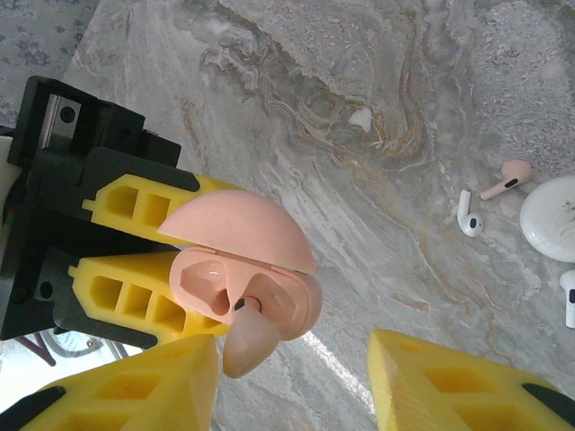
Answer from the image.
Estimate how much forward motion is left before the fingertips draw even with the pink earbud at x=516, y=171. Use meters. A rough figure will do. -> about 0.14 m
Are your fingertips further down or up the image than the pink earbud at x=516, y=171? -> down
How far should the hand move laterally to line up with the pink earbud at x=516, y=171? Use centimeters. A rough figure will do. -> 14 cm right
